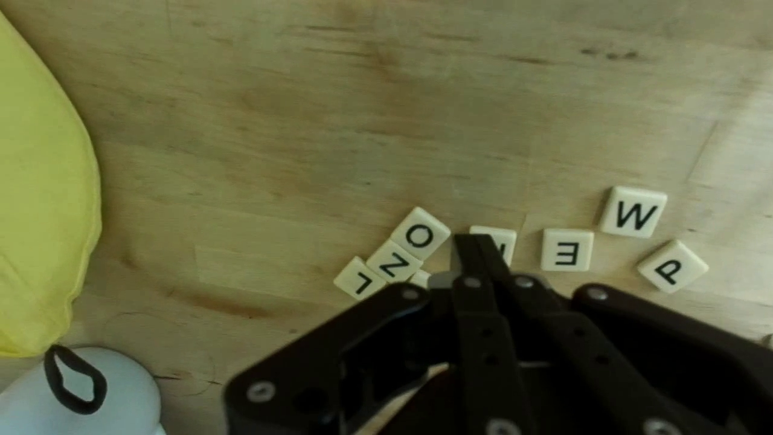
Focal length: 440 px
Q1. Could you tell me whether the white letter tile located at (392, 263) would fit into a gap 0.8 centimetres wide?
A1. No

